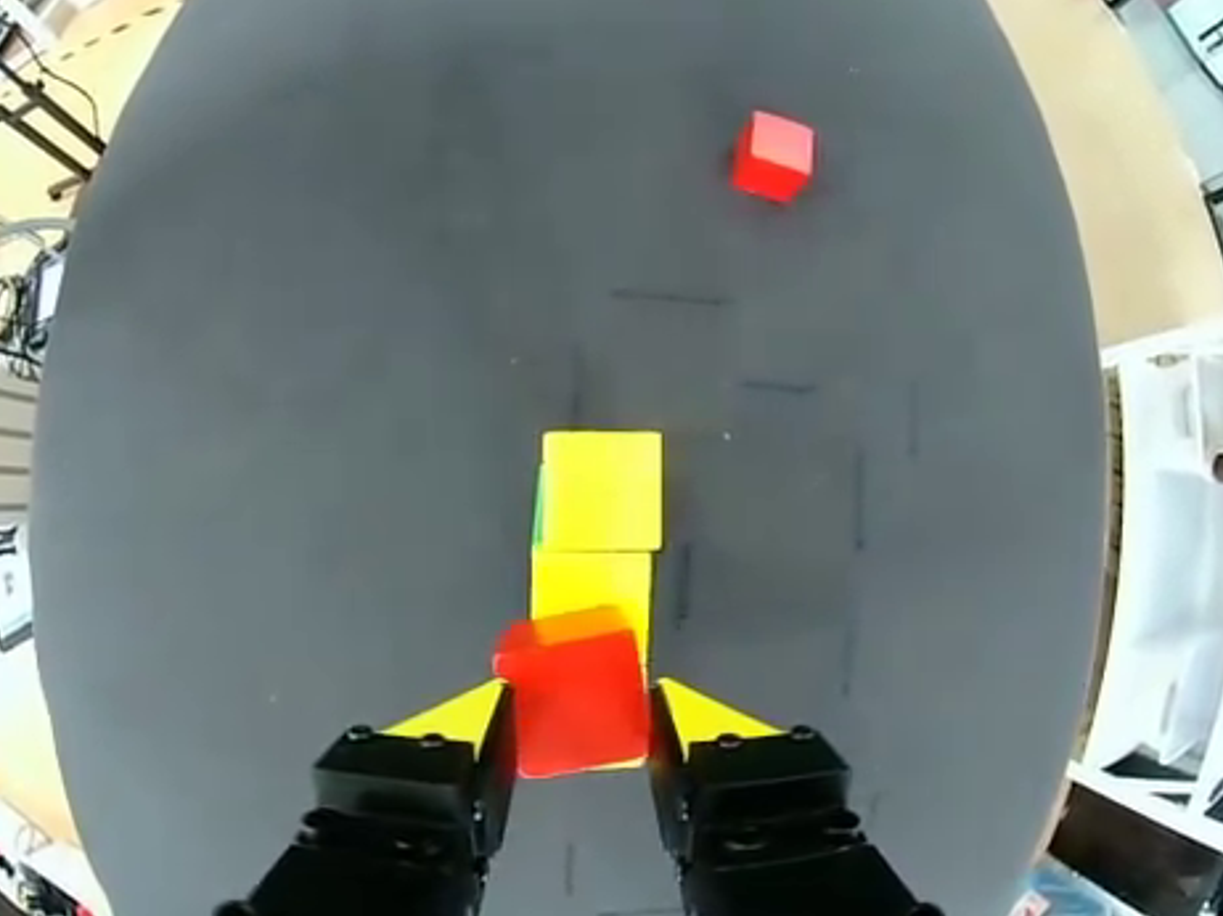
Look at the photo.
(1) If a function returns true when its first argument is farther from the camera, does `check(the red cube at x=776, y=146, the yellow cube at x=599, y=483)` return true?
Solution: yes
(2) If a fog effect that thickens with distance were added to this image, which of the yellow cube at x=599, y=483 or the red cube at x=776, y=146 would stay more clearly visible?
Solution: the yellow cube
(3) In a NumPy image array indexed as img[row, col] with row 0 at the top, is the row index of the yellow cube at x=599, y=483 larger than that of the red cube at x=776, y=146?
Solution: yes
